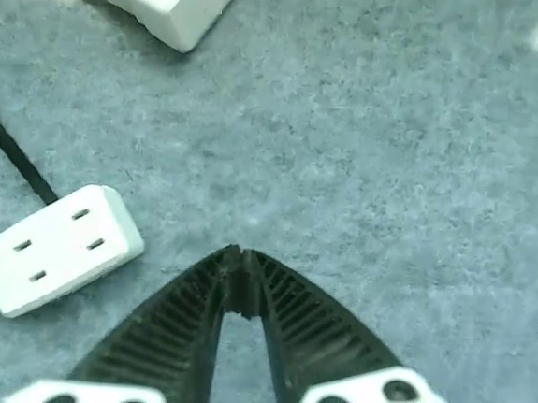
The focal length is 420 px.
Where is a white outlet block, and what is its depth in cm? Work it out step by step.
Position in the image: (56, 249)
Endpoints: (32, 214), (73, 291)
Span in the image = √((73 - 32)² + (291 - 214)²) = 87 px
Actual span ≈ 3.0 cm
Depth = focal length × actual span / span in the image = 420 × 3.0 / 87 = 14.5 cm
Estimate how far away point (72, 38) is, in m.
0.173
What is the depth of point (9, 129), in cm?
16.9
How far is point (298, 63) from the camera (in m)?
0.175
